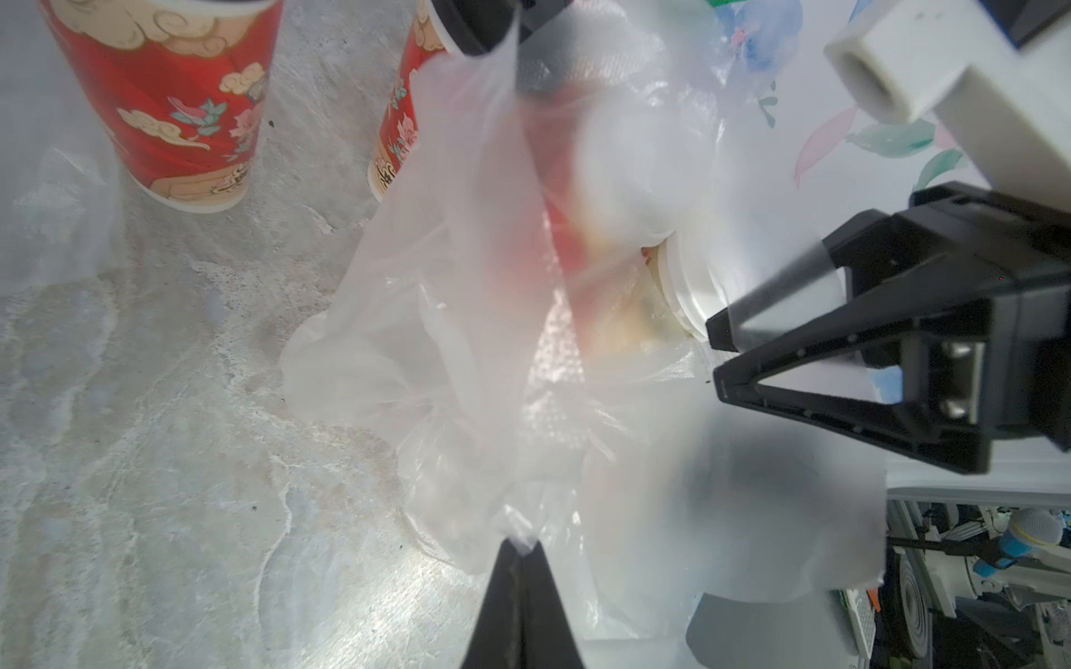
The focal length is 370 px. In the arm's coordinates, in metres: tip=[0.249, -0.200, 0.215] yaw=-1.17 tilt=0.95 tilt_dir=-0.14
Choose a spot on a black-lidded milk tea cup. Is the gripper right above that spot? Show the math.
Black-lidded milk tea cup: pixel (174, 105)
Going straight down, the gripper lands at: (353, 499)
Offset right in the picture ≈ -0.111 m
Offset up in the picture ≈ 0.155 m
Picture right, in the arm's axes = (cos(yaw), sin(yaw)) = (cos(-1.17), sin(-1.17)) = (0.390, -0.921)
Picture up, in the arm's axes = (-sin(yaw), cos(yaw)) = (0.921, 0.390)
Move = offset right * picture right + offset up * picture up = -0.111 * (0.390, -0.921) + 0.155 * (0.921, 0.390) = (0.099, 0.163) m
New position = tip + move = (0.249, -0.200) + (0.099, 0.163) = (0.348, -0.037) m
Length of the move = sqrt(0.099^2 + 0.163^2) = 0.191 m
Lined up (within 0.02 m)? 0.191 >= 0.02, so no
